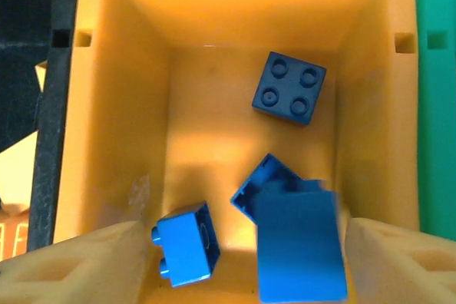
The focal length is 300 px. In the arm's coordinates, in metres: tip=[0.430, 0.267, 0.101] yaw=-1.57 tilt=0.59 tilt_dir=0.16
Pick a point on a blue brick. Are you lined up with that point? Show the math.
Blue brick: at (300, 266)
Spot straight below the gripper: (250, 223)
Error right in the image ≈ 0.017 m
Error up in the image ≈ -0.013 m
Image right, in the arm's axes = (cos(yaw), sin(yaw)) = (cos(-1.57), sin(-1.57)) = (0.001, -1.000)
Image up, in the arm's axes = (-sin(yaw), cos(yaw)) = (1.000, 0.001)
Move = error right × image right + error up × image up = 0.017 × (0.001, -1.000) + (-0.013) × (1.000, 0.001) = (-0.013, -0.017) m
New position = tip + move = (0.430, 0.267) + (-0.013, -0.017) = (0.417, 0.250) m
Length of the move = √((-0.013)² + (-0.017)²) = 0.021 m
Lined up (within 0.02 m)? 0.021 ≥ 0.02, so no
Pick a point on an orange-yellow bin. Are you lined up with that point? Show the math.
Orange-yellow bin: at (177, 29)
Spot straight below the gripper: (250, 223)
Error right in the image ≈ -0.039 m
Error up in the image ≈ 0.090 m
Image right, in the arm's axes = (cos(yaw), sin(yaw)) = (cos(-1.57), sin(-1.57)) = (0.001, -1.000)
Image up, in the arm's axes = (-sin(yaw), cos(yaw)) = (1.000, 0.001)
Move = error right × image right + error up × image up = -0.039 × (0.001, -1.000) + 0.090 × (1.000, 0.001) = (0.090, 0.039) m
New position = tip + move = (0.430, 0.267) + (0.090, 0.039) = (0.520, 0.306) m
Length of the move = √(0.090² + 0.039²) = 0.098 m
Lined up (within 0.02 m)? 0.098 ≥ 0.02, so no
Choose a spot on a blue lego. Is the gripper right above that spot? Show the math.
Blue lego: at (290, 83)
Spot straight below the gripper: (250, 223)
Error right in the image ≈ 0.018 m
Error up in the image ≈ 0.062 m
Image right, in the arm's axes = (cos(yaw), sin(yaw)) = (cos(-1.57), sin(-1.57)) = (0.001, -1.000)
Image up, in the arm's axes = (-sin(yaw), cos(yaw)) = (1.000, 0.001)
Move = error right × image right + error up × image up = 0.018 × (0.001, -1.000) + 0.062 × (1.000, 0.001) = (0.062, -0.018) m
New position = tip + move = (0.430, 0.267) + (0.062, -0.018) = (0.492, 0.249) m
Length of the move = √(0.062² + (-0.018)²) = 0.065 m
Lined up (within 0.02 m)? 0.065 ≥ 0.02, so no
